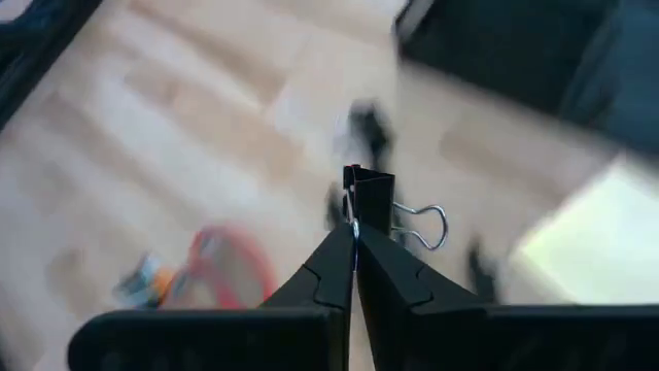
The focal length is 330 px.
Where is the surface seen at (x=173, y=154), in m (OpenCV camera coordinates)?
(-0.130, -0.026, 0.285)

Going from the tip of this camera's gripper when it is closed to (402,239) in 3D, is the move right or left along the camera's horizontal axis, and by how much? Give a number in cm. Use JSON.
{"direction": "right", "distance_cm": 3.6}

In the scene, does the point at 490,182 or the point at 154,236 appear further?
the point at 154,236

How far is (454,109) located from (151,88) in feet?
0.89

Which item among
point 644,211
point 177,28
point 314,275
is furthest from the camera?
point 177,28

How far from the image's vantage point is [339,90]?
254 millimetres

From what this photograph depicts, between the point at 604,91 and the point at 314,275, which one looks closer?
the point at 314,275

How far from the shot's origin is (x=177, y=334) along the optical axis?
34 mm

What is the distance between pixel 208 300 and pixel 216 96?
0.17 metres

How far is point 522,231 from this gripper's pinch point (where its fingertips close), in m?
0.13

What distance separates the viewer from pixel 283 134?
0.26m

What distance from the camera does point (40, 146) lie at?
34.1 centimetres

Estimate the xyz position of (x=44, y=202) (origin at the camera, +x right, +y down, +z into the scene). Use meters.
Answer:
(-0.268, 0.017, 0.316)

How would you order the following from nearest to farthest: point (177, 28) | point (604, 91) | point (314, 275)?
point (314, 275), point (604, 91), point (177, 28)

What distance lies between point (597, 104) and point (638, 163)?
39mm

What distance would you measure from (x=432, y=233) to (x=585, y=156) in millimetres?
97

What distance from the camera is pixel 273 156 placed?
0.26 metres

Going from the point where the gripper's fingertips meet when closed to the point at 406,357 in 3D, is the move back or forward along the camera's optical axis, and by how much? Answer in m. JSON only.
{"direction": "back", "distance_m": 0.046}

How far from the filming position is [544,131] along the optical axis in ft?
0.67

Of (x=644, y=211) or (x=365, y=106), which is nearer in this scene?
(x=644, y=211)

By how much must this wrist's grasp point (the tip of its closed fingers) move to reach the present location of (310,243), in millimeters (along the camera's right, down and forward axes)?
(-22, 21, 118)

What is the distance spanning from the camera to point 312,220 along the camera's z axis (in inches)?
9.11

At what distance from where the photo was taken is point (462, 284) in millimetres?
192

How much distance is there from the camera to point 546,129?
0.20 meters

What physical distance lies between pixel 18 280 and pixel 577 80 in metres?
0.46

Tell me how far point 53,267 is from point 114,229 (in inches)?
2.78

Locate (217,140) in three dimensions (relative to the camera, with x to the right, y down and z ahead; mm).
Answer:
(-89, -36, 275)
